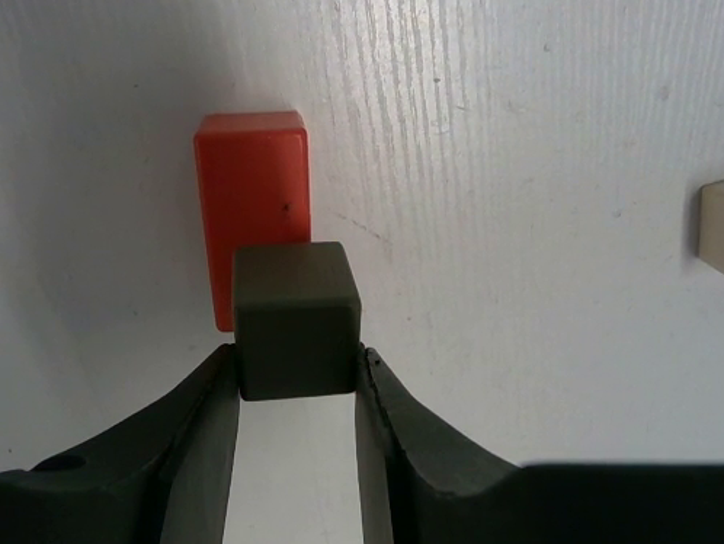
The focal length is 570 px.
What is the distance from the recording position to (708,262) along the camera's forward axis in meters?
0.215

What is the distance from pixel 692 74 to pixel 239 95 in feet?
0.471

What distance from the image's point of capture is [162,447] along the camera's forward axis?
0.256 feet

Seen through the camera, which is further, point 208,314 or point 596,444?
point 596,444

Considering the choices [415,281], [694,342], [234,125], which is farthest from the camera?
[694,342]

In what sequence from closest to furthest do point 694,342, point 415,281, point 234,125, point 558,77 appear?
point 234,125 < point 558,77 < point 415,281 < point 694,342

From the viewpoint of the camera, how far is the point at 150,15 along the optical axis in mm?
157

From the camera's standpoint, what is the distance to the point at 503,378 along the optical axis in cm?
23.1

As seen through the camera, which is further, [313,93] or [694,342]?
[694,342]

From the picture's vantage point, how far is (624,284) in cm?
22.0

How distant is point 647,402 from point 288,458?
0.508 ft

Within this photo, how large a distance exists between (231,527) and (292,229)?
0.516 ft

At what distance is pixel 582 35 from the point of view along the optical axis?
179mm

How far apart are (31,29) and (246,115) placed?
63mm

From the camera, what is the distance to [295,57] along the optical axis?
16.8 cm

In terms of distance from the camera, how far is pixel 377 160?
18.5 centimetres

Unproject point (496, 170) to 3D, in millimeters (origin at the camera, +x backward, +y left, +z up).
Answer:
(-193, -44, 33)

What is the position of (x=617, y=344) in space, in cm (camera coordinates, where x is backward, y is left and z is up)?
(-23.2, -10.1, -2.9)

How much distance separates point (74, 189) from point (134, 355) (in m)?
0.063

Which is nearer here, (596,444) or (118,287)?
(118,287)

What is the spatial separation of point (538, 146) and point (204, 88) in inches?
4.24

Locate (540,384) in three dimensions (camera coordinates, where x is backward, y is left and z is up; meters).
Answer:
(-0.235, -0.072, -0.046)

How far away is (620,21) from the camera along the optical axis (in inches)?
7.03
